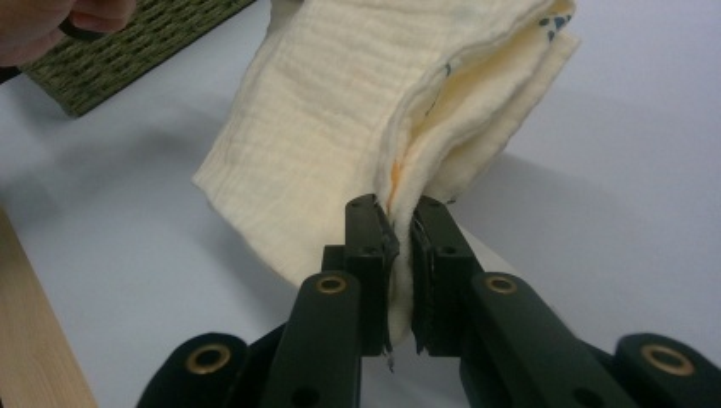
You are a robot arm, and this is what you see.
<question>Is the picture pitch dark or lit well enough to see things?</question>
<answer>Lit well enough</answer>
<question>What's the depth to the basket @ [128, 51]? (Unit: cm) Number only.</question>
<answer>33.5</answer>
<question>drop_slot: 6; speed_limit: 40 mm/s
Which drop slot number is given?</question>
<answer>Slot 6</answer>
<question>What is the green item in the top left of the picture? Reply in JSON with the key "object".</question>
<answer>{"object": "woven basket"}</answer>
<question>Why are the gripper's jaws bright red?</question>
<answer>The gripper's jaws are black, not bright red.</answer>
